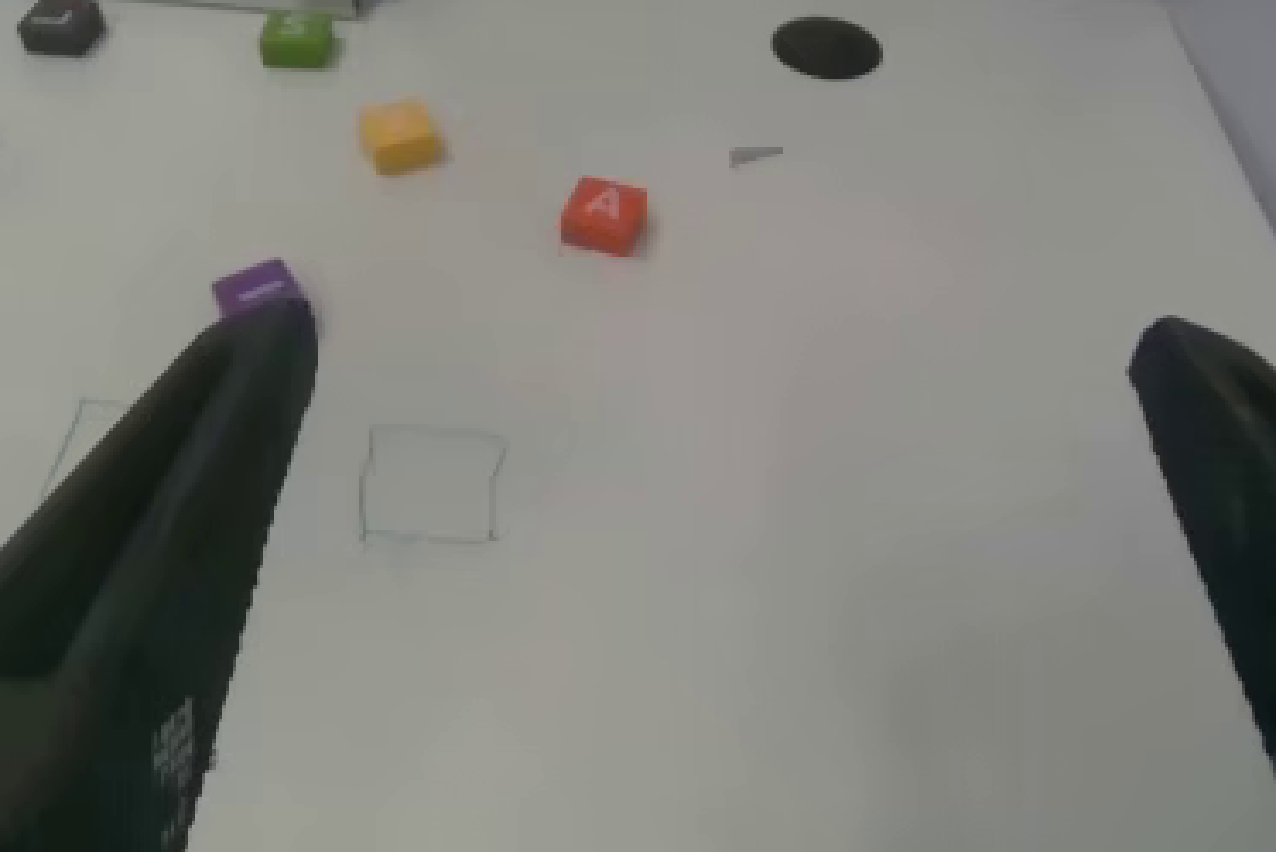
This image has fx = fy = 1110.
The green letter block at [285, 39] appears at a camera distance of 22 inches.
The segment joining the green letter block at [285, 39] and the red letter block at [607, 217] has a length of 8 inches.
